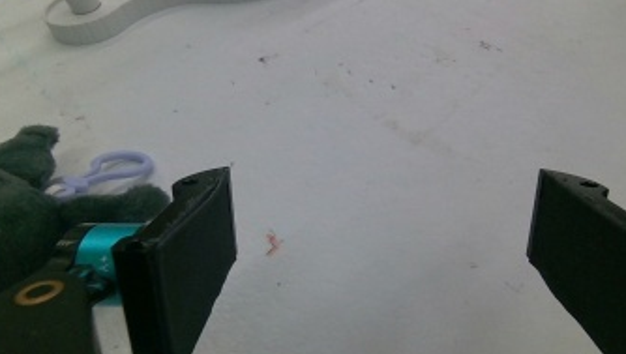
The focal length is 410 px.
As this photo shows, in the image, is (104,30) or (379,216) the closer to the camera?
(379,216)

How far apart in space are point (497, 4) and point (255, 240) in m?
0.243

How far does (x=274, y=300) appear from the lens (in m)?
0.166

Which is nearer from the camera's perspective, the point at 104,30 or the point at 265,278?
the point at 265,278

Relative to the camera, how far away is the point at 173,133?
23.2cm

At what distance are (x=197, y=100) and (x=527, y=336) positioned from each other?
209 mm

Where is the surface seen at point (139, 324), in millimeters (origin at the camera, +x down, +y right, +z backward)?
(25, -29, -71)

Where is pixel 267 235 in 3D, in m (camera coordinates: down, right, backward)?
(0.026, -0.020, -0.186)

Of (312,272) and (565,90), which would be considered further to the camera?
(565,90)

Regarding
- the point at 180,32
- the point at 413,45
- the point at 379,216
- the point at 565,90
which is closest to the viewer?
the point at 379,216

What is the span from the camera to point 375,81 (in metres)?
0.243

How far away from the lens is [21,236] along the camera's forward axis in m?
0.149

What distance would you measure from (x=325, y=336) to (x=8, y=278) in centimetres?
11.1

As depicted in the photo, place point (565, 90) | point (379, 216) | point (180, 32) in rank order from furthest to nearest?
point (180, 32), point (565, 90), point (379, 216)

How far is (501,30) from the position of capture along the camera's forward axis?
0.866ft

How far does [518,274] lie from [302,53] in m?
0.185

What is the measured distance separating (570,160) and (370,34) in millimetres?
150

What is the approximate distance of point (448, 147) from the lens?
206 mm

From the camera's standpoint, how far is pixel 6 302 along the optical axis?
64 millimetres

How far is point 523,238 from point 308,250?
0.094 m

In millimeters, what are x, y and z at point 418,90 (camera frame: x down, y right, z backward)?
(-51, 63, -235)

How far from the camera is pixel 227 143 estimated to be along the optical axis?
22.4 centimetres

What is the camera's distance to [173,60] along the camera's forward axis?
0.276m
